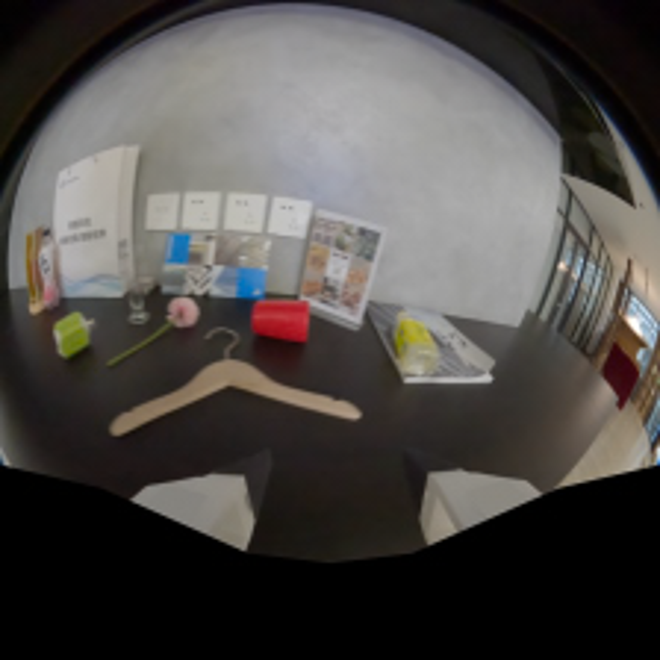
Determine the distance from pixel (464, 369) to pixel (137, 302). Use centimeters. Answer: Roughly 64.8 cm.
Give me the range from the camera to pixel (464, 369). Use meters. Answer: The depth is 0.465 m.
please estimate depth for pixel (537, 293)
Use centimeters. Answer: About 280.0 cm from the camera.
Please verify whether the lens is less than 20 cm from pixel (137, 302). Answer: No
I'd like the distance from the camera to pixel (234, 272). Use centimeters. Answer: Depth: 52.8 cm.
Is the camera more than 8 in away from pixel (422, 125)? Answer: Yes
